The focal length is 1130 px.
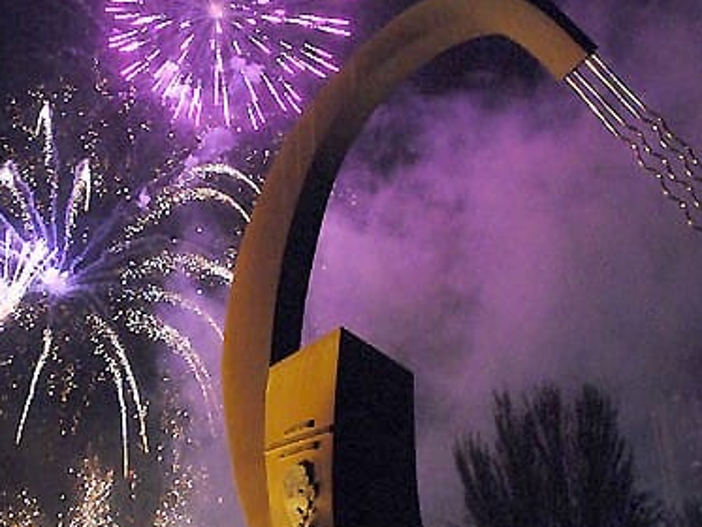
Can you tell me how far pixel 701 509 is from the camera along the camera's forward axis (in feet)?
174

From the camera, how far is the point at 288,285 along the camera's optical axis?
11.5 m

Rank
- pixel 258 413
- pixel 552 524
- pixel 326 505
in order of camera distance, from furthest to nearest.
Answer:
1. pixel 552 524
2. pixel 258 413
3. pixel 326 505

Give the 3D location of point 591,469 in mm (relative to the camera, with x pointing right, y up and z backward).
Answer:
(7803, -6696, -37123)

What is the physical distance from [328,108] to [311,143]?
1.32 feet

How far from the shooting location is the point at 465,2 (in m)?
10.5

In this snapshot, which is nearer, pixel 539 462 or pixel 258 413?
pixel 258 413

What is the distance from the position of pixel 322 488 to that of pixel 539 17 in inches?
171

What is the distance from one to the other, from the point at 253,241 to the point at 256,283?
52cm

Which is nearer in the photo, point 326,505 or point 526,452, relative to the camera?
point 326,505

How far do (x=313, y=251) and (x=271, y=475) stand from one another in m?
2.71

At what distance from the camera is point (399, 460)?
905 cm

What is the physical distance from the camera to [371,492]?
887cm

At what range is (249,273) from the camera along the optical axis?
39.2 ft

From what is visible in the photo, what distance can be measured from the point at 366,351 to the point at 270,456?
153 cm

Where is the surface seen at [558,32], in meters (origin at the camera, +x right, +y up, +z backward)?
(1.72, 1.91, -9.61)

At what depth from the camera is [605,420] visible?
37.6m

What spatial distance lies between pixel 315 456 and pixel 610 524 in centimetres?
2853

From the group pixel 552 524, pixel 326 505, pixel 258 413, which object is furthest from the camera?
pixel 552 524

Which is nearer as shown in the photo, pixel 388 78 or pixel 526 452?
pixel 388 78

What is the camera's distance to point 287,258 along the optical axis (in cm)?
1154

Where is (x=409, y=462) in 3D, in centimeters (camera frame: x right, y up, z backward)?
(47, -160, -912)

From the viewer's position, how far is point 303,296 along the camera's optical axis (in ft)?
38.1
